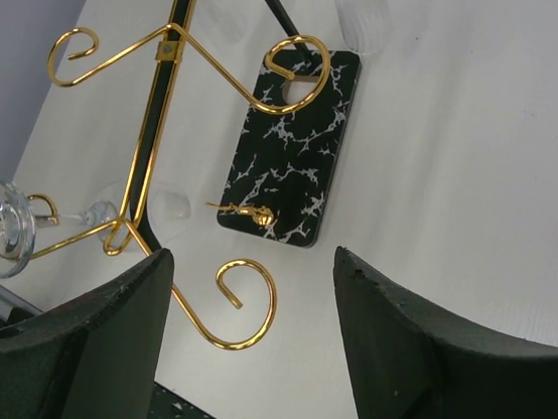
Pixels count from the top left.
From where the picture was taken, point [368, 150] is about 19.6 inches away.
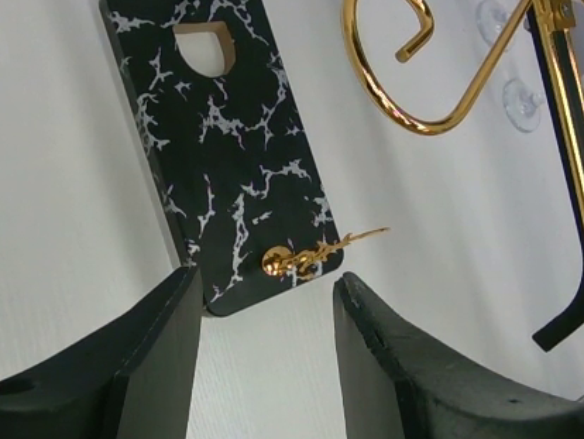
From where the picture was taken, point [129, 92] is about 15.8 inches away.
